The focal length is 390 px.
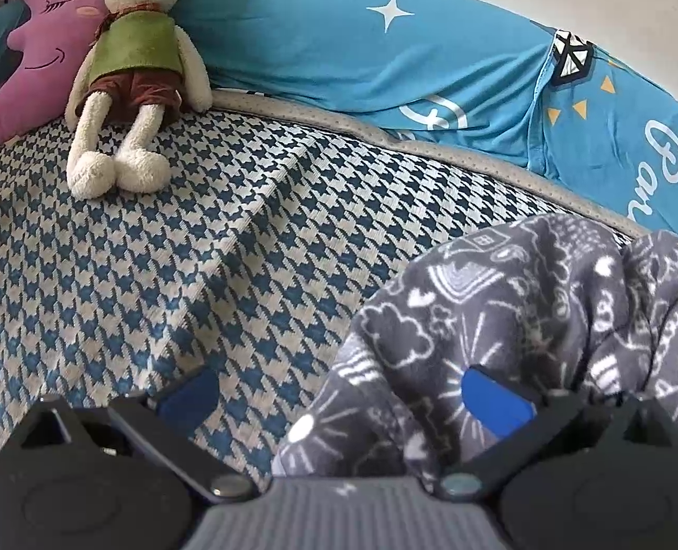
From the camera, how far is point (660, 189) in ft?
1.135

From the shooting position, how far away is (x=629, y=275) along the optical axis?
16.2 cm

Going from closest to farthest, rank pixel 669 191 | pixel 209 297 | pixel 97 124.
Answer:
pixel 209 297 → pixel 97 124 → pixel 669 191

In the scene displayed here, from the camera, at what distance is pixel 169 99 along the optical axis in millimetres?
335

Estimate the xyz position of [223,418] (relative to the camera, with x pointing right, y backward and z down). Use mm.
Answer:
(-65, -204, 81)

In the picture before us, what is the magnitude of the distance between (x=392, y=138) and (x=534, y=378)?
0.312 metres

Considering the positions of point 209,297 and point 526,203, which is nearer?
point 209,297

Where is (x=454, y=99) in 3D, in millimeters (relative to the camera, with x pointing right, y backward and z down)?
(123, -376, -190)

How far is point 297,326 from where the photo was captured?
0.821 ft

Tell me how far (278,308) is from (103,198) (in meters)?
0.195

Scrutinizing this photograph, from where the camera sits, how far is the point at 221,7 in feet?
1.245

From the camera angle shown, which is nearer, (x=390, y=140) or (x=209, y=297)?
(x=209, y=297)

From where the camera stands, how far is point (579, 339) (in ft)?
0.528

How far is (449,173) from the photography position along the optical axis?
0.375 m

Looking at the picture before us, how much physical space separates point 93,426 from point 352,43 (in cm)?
42.4

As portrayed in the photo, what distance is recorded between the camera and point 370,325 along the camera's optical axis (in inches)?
8.14

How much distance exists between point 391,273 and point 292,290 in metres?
0.073

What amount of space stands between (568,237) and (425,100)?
0.264m

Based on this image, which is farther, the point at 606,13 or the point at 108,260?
the point at 606,13

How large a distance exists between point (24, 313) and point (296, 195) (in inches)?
9.53

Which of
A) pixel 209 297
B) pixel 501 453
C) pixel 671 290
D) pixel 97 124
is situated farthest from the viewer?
pixel 97 124

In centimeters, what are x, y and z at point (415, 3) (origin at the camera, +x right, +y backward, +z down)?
(8.2, -34.3, -29.6)

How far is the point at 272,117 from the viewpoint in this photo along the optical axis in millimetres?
402
